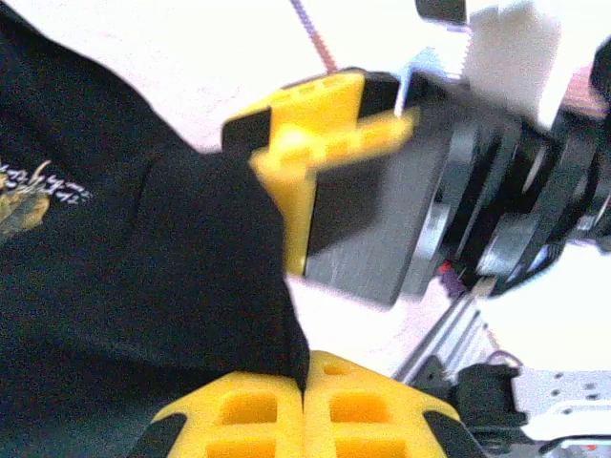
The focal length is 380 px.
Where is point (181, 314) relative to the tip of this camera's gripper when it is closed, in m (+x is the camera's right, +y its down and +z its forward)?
(-0.030, -0.014, 0.000)

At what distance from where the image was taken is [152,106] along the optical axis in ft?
1.361

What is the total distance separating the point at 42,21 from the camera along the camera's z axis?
0.373 meters

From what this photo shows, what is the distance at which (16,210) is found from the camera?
0.936ft

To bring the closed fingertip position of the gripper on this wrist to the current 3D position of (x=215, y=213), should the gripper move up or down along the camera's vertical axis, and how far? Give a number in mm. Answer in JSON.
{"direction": "up", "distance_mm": 39}

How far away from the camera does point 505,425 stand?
1.251ft

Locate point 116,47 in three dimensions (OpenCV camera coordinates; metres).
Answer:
(-0.207, -0.207, 0.420)

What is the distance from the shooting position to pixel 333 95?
0.152m

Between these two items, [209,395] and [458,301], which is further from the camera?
[458,301]

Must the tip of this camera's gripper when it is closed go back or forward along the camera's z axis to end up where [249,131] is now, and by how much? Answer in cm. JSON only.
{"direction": "forward", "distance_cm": 6.1}

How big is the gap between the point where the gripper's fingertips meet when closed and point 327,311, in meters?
0.387

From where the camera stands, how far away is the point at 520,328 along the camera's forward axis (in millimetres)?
692

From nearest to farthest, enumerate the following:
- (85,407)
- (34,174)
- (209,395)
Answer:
1. (209,395)
2. (85,407)
3. (34,174)

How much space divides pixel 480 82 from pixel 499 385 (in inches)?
15.09

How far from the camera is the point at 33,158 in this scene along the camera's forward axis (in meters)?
0.297

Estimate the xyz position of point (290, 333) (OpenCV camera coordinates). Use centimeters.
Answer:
(-0.2, 2.3, 8.2)

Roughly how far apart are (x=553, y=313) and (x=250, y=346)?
73.5 centimetres

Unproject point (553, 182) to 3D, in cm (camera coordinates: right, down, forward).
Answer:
(7.1, -1.3, 10.4)

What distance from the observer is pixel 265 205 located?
0.090 m

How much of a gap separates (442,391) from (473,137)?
1.442ft

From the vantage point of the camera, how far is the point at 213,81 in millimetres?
500

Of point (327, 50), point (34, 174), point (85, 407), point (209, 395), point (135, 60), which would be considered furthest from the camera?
point (327, 50)

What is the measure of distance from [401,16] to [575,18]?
65.4 cm

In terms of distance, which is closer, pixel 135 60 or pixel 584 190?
pixel 584 190

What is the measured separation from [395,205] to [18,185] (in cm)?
31.1

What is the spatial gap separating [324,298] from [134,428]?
38.5 centimetres

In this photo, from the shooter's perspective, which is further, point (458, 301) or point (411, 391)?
point (458, 301)
